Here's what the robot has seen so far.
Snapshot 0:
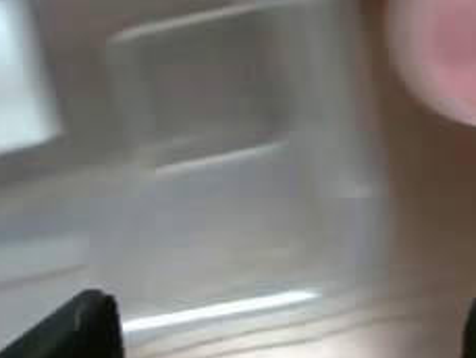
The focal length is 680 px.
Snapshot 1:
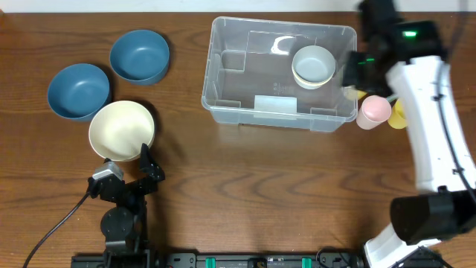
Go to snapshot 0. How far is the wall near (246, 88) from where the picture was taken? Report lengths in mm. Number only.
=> 322
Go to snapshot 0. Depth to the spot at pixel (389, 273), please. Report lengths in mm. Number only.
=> 344
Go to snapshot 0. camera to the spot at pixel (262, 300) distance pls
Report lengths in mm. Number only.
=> 352
